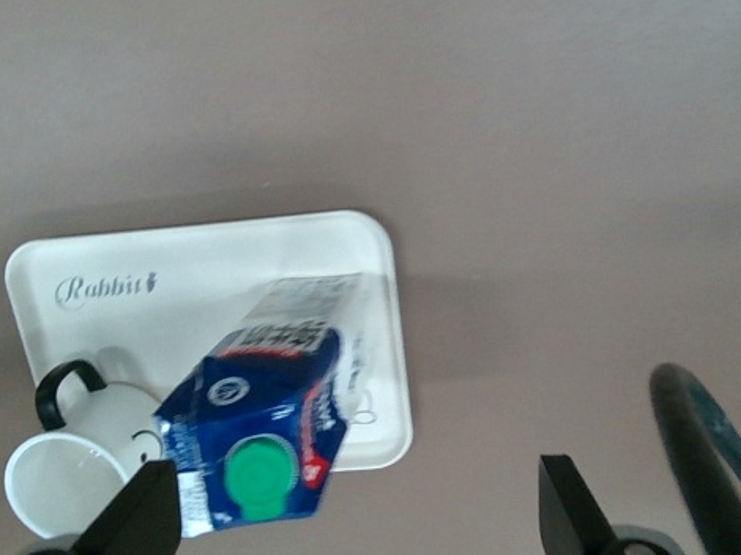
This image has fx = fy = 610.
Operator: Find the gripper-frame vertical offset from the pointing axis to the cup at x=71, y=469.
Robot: Down by 15.7 cm.
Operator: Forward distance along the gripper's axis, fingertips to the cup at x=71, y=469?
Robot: 30.7 cm.
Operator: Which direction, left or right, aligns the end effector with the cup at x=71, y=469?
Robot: Left.
